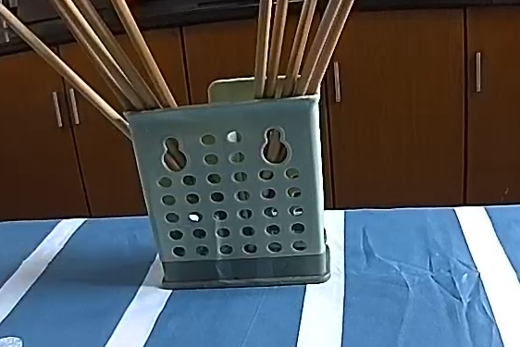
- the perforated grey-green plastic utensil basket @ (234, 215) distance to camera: 40.1 cm
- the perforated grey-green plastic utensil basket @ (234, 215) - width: 12.6 cm
